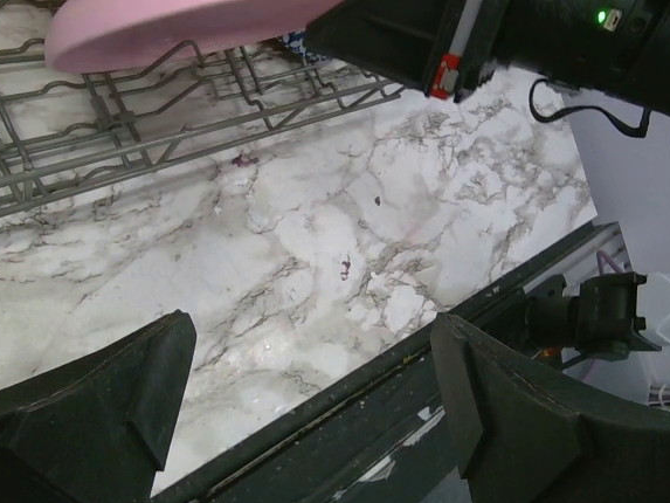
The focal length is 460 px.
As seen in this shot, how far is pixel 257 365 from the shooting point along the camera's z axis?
0.37 meters

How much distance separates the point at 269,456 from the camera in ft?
1.19

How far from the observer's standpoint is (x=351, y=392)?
1.375 feet

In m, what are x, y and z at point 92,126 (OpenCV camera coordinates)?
(-0.170, -0.087, 0.320)

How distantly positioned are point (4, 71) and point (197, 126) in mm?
127

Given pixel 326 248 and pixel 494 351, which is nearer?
pixel 494 351

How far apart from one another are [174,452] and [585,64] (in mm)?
338

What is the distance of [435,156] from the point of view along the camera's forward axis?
1.747 ft

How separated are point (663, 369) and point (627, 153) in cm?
36.3

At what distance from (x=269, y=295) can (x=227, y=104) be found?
16.3 centimetres

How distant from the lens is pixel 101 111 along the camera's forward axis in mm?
323

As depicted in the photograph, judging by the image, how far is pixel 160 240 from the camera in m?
0.34

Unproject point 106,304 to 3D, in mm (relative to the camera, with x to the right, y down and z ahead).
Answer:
(-156, 36, 310)

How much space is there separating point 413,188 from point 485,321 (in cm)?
18.0

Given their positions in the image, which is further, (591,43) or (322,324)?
(322,324)

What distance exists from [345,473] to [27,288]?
0.955 ft

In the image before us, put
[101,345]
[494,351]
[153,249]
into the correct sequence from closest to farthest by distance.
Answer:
1. [494,351]
2. [101,345]
3. [153,249]

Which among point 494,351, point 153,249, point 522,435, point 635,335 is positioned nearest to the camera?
point 522,435

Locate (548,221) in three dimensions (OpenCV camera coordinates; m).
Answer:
(0.307, -0.043, 0.658)

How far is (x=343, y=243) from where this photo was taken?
1.430 feet

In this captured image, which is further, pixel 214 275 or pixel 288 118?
pixel 288 118

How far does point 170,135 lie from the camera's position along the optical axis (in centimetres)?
35.3

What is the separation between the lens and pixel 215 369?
0.35 metres
